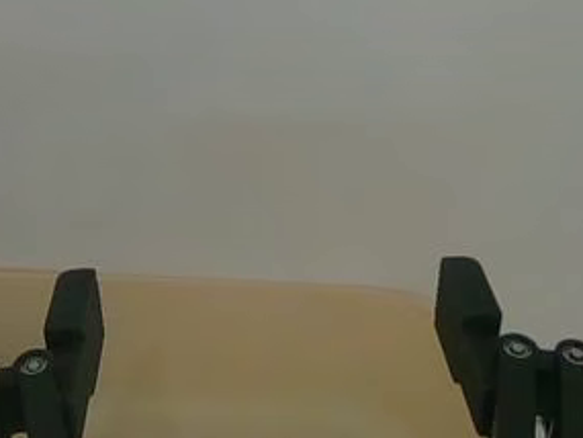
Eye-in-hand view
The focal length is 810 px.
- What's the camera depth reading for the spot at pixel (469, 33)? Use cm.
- 30.1 centimetres
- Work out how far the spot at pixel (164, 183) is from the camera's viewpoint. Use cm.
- 32.2 centimetres
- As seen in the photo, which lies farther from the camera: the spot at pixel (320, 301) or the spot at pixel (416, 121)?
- The spot at pixel (320, 301)
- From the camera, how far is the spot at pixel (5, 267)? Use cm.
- 33.5 centimetres
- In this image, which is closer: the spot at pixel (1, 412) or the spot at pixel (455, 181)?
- The spot at pixel (1, 412)
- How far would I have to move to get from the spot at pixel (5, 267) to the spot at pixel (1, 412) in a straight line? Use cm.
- 20.2 centimetres
